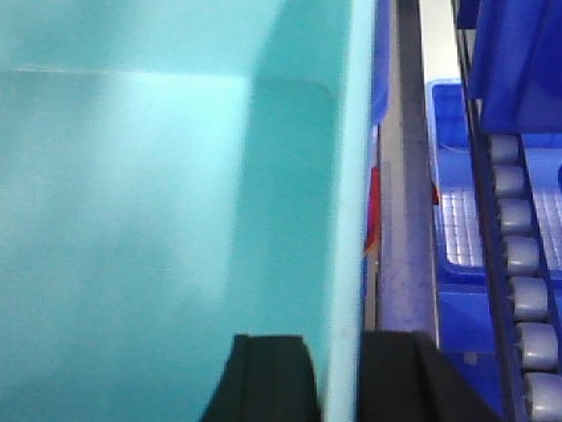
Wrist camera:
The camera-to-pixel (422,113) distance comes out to 52 centimetres.
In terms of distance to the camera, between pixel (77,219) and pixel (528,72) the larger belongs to pixel (528,72).
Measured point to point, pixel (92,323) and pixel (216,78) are 9 centimetres apart.
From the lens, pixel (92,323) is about 21 centimetres away.
